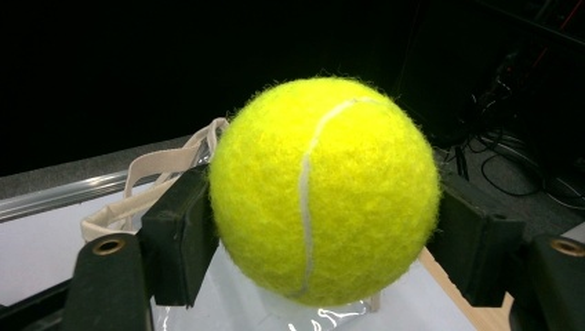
1. Work out how far the surface at <507, 93> is from the surface at <231, 44>. [cm] Answer in JSON.
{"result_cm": 147.6}
2. From where this photo was taken, how far away is the surface at <203, 146> (cm)? Answer in JSON.
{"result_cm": 31.6}
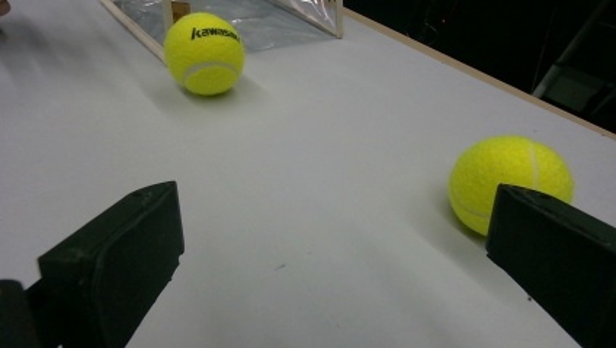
3. Work out how far the surface at <346, 295> is from the surface at <414, 292>. [cm] Answer in JSON.
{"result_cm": 4.0}
4. From where this photo was taken, how far away is the surface at <414, 292> (cm)? Answer in JSON.
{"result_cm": 17.6}
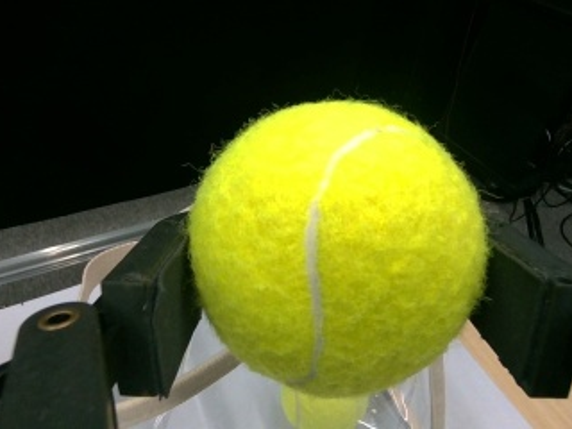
5. Work out how far the surface at <261, 50> is from the surface at <161, 404>. [cm] Answer in JSON.
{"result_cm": 119.0}
6. From where this photo was taken, how far away is the surface at <161, 404> (cm)? Answer in JSON.
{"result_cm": 12.9}
